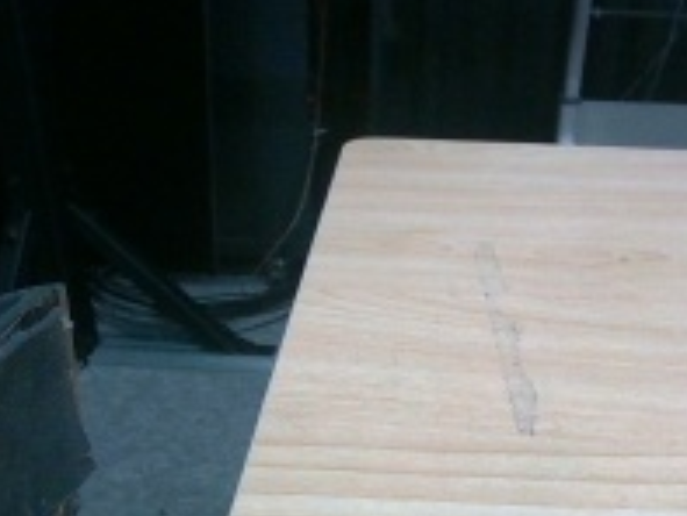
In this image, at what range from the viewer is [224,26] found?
114.4 centimetres

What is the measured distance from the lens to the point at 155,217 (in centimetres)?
126.7

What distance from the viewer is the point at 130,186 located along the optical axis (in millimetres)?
1243

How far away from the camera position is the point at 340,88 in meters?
1.212

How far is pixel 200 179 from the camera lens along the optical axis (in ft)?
4.056

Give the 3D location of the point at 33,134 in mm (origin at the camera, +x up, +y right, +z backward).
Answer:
(152, -381, -954)

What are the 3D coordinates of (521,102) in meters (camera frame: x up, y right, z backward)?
(0.259, 0.300, -1.271)

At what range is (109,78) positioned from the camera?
3.834 ft

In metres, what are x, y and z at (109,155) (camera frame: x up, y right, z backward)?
(0.161, -0.367, -1.220)

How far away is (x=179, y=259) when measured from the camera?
4.261 ft

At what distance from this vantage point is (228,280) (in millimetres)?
1306

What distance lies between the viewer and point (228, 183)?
1.247 metres
